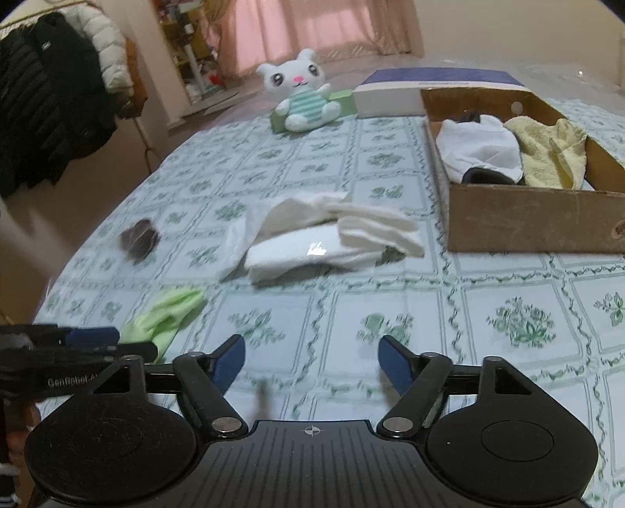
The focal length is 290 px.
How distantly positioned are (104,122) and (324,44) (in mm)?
1567

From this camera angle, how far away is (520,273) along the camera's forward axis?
0.624ft

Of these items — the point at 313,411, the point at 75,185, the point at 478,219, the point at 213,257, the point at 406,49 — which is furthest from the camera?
the point at 406,49

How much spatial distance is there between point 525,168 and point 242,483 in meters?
0.353

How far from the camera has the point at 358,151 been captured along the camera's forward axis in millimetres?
406

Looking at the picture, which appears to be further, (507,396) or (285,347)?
(285,347)

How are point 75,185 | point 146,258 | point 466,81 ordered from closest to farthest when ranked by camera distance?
point 146,258, point 466,81, point 75,185

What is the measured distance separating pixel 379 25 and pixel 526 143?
6.068 ft

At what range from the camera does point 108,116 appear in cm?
74.5

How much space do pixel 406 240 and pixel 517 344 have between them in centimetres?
12.4

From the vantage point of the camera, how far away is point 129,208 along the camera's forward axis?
0.491 m

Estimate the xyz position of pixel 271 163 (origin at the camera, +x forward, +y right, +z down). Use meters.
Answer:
(0.450, -0.066, -0.174)

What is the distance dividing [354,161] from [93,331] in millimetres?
371

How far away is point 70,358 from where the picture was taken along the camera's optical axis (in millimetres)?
123

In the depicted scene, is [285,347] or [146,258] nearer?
[285,347]

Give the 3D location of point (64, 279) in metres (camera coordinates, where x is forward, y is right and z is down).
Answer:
(0.376, -0.435, 0.016)

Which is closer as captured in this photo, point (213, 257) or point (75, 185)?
point (213, 257)

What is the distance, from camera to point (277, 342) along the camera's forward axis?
210 mm

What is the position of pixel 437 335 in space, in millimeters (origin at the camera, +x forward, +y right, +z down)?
(179, 84, 44)

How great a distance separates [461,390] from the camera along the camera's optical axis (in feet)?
0.285

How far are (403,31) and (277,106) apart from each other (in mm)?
1610

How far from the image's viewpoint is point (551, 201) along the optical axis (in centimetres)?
16.3

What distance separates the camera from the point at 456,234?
0.214 metres
